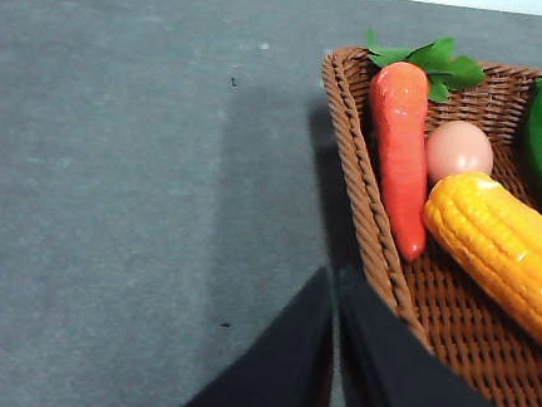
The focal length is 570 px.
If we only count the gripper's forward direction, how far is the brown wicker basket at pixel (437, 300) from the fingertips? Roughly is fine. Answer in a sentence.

The remaining forward travel before the fingers are even with the brown wicker basket is 14cm.

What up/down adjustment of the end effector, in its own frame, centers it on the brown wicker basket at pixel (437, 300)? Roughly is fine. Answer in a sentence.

The TCP, moving up or down in the gripper frame to center on the brown wicker basket at pixel (437, 300), needs to go 10cm down.

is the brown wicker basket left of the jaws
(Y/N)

N

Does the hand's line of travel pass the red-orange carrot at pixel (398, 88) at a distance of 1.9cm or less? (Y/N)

N

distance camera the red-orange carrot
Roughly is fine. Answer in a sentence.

The depth of the red-orange carrot is 36cm.

